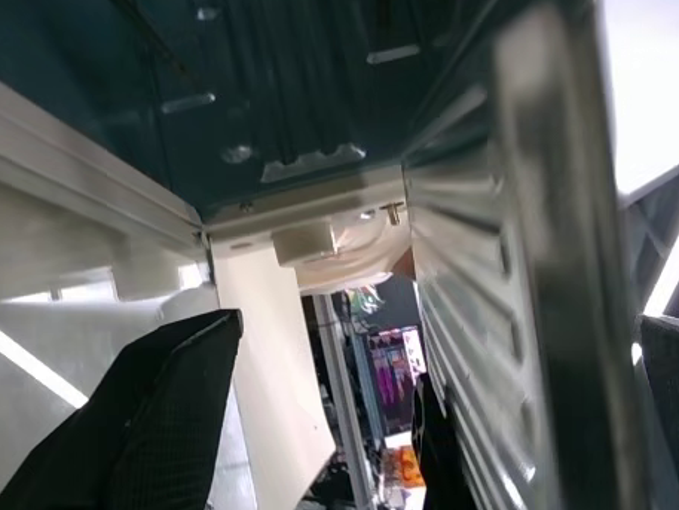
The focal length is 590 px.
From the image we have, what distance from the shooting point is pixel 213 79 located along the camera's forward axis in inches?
10.59

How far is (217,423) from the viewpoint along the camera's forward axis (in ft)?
0.308

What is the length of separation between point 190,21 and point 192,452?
0.704 ft

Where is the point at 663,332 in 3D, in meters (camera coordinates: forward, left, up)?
(0.089, -0.052, -0.012)

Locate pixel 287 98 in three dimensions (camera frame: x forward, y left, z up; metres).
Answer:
(0.283, 0.024, 0.073)

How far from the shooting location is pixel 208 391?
8.9cm

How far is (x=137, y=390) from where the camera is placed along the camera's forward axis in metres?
0.070

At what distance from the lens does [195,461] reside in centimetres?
8.3

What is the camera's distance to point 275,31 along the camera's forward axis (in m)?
0.263

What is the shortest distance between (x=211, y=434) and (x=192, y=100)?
0.210 meters

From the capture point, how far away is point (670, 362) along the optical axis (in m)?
0.087

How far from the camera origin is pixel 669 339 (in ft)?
0.285

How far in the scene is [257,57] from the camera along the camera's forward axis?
0.880 feet

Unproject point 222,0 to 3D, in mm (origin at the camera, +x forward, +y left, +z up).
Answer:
(252, 48, 104)
